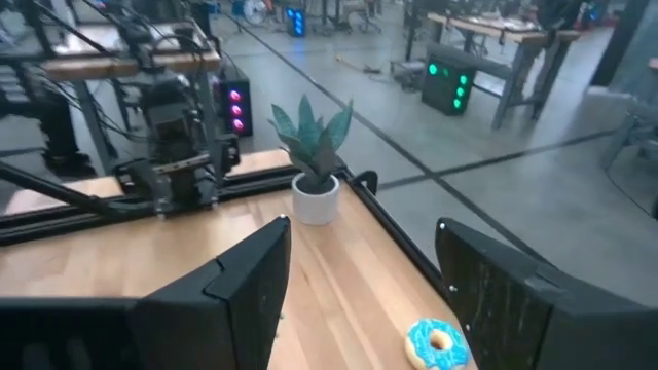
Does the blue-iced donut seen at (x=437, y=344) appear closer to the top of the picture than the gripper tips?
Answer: Nope.
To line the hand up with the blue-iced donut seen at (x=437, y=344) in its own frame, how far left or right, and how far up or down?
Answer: You'd move 0.140 metres to the right and 0.317 metres down.
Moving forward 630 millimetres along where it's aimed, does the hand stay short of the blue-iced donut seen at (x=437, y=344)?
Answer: nope
